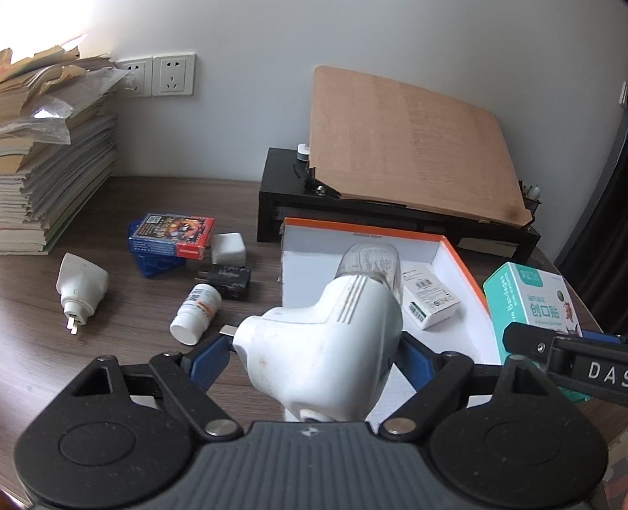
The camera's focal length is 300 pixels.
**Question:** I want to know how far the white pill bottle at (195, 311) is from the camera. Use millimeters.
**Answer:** 257 millimeters

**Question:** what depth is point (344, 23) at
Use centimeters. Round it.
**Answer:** 41 centimeters

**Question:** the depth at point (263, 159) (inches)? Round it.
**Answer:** 22 inches

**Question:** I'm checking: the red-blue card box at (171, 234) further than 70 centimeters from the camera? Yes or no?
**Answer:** no

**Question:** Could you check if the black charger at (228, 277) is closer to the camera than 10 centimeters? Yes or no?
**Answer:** no

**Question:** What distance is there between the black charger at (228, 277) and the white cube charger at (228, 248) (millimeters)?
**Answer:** 44 millimeters

